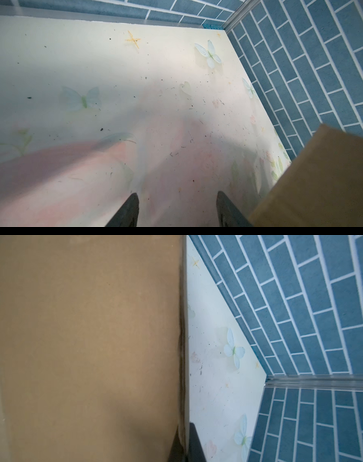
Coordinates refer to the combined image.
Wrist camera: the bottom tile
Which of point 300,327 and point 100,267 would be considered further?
point 300,327

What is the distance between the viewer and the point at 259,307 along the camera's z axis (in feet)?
1.37

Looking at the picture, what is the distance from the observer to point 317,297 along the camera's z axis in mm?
329

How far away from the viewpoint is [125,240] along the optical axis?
10.5cm

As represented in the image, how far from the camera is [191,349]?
315mm

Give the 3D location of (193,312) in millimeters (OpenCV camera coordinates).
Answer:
(30, -80, 336)

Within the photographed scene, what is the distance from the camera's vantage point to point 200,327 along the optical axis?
34.6 cm

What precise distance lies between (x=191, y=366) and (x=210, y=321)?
13.6 centimetres

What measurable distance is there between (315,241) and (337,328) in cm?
21.4

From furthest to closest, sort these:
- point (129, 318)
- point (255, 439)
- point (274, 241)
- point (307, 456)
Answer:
point (255, 439) > point (307, 456) > point (274, 241) > point (129, 318)

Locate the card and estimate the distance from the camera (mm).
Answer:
(91, 339), 110 mm

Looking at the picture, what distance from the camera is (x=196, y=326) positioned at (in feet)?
1.10

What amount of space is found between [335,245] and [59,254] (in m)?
0.44

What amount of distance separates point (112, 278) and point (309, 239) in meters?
0.39

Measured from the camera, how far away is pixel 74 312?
0.373ft

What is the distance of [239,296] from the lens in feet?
1.41

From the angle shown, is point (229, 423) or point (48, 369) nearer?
point (48, 369)

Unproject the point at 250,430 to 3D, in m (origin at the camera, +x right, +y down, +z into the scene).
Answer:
(0.212, 0.235, 0.413)
